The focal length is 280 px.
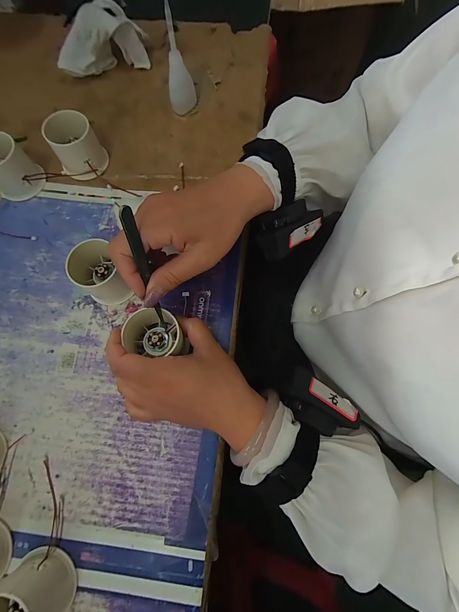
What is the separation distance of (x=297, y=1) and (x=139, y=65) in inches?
27.60

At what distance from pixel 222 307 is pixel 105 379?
0.141 metres

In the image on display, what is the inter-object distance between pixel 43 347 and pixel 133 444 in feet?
0.457

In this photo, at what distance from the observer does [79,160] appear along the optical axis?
0.325 metres

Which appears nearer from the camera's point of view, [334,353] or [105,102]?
[334,353]

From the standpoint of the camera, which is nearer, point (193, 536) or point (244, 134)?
point (193, 536)

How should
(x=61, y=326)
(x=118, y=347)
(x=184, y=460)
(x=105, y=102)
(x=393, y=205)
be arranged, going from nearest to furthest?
(x=393, y=205), (x=118, y=347), (x=184, y=460), (x=61, y=326), (x=105, y=102)

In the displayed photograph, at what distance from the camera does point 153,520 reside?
249mm

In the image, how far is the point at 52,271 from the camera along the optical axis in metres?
0.315

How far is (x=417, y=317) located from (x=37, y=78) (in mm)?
555

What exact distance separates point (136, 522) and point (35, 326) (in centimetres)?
21.9

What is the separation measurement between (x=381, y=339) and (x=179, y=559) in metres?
0.251

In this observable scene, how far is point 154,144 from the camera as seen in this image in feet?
1.177

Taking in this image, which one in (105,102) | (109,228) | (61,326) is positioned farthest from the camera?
(105,102)

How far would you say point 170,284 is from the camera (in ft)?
0.720

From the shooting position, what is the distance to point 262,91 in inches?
15.20

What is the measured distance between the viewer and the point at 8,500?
0.255 metres

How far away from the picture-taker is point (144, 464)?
0.855ft

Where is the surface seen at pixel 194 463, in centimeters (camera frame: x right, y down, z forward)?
(-3.3, 14.8, 26.1)

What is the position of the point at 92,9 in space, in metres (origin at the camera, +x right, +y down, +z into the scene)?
(-0.170, -0.368, 0.345)

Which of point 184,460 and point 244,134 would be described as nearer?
point 184,460

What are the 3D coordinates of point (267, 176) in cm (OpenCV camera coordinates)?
(3.2, -10.9, 23.6)

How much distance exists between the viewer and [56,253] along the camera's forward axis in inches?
12.65
